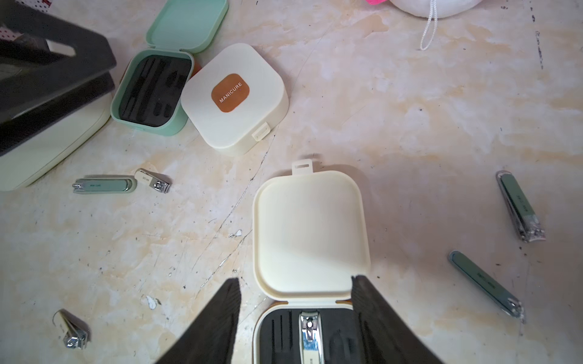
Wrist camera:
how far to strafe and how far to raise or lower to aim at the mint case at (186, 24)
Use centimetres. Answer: Left 16.8 cm, up 14.9 cm
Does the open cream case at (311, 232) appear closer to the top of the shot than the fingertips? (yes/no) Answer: Yes
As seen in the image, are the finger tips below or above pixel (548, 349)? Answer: Above
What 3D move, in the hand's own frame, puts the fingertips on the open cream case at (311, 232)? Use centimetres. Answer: Right 1.9 cm, down 5.1 cm, forward 10.2 cm
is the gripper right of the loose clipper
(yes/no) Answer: No
